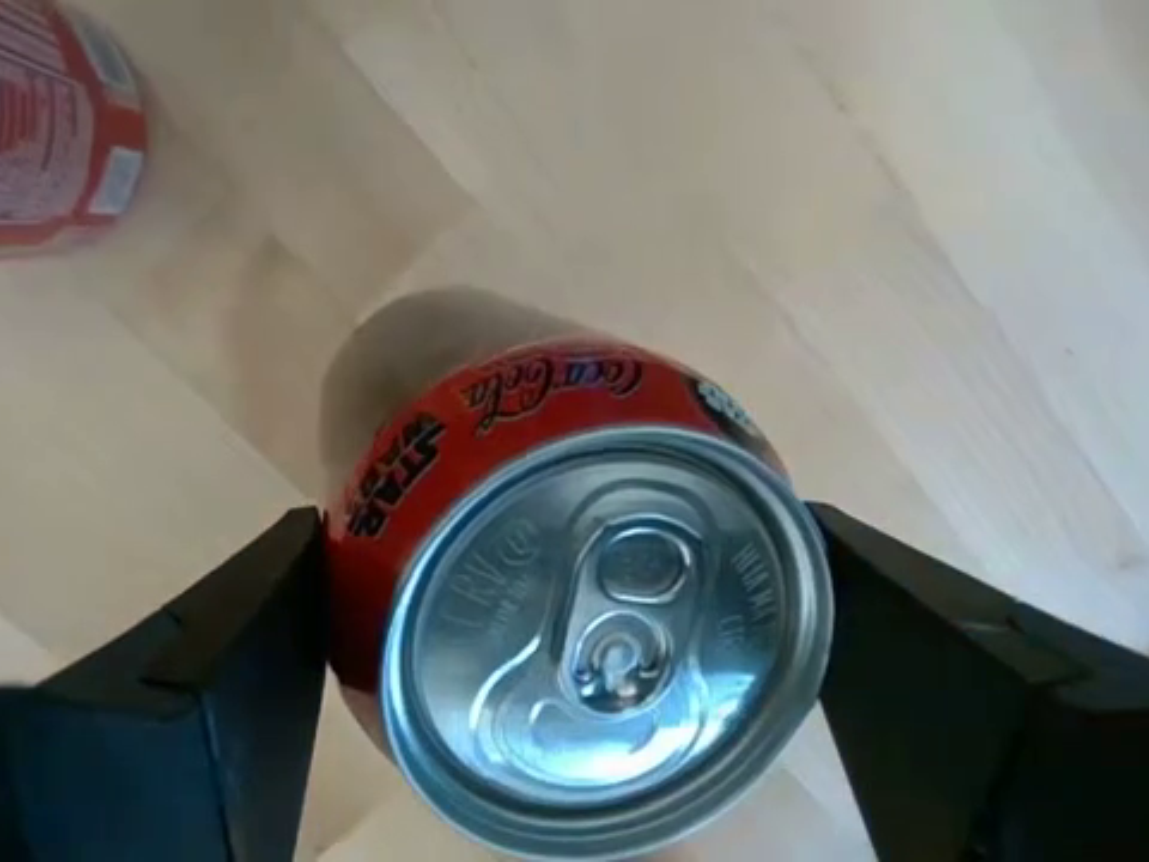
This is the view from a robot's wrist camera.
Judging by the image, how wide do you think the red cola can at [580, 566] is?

54 mm.

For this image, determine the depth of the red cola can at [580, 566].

86 mm.

